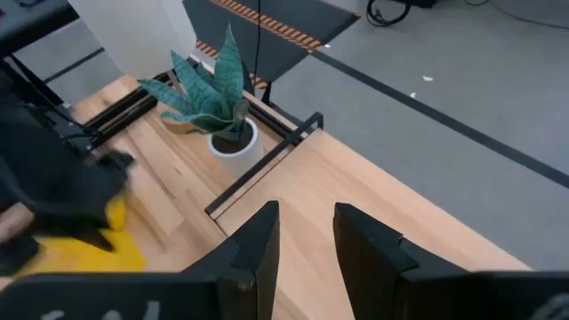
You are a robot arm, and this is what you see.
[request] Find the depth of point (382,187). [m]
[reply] 0.38 m.
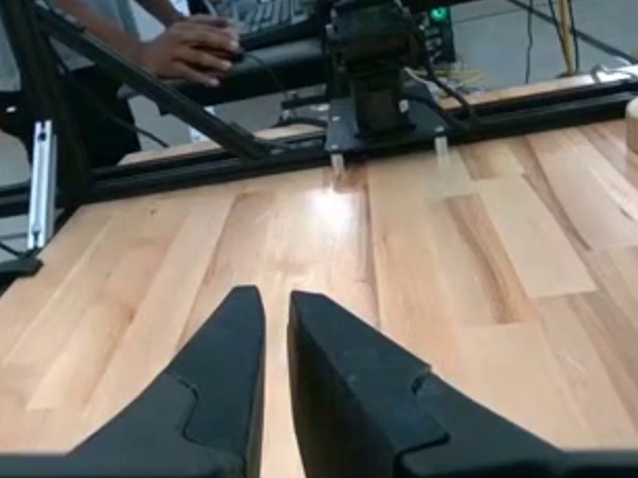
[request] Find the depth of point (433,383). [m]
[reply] 0.08 m.
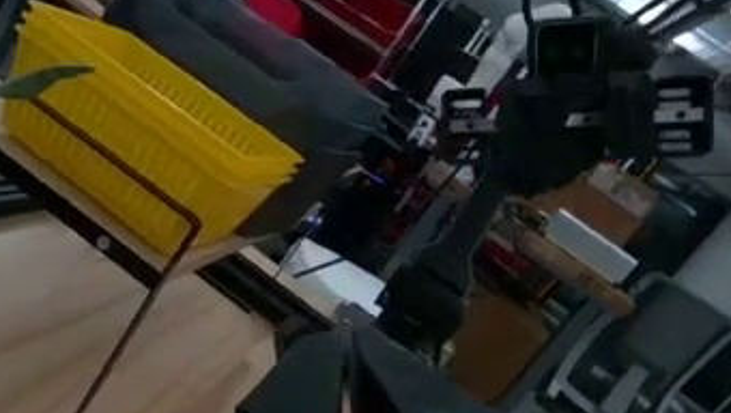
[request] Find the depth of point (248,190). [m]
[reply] 0.37 m.
